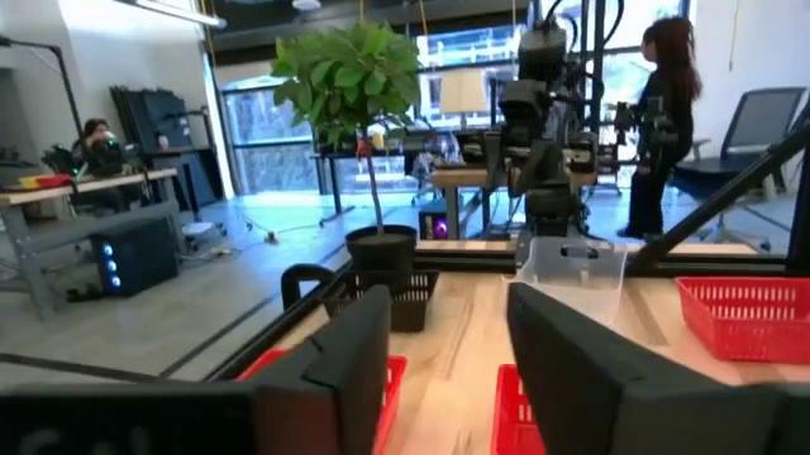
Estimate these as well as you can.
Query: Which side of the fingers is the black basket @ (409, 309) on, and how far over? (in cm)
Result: left 1.1 cm
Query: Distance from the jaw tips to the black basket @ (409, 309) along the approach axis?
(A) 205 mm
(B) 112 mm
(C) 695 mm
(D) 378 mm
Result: D
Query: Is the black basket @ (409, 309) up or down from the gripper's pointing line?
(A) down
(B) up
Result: A
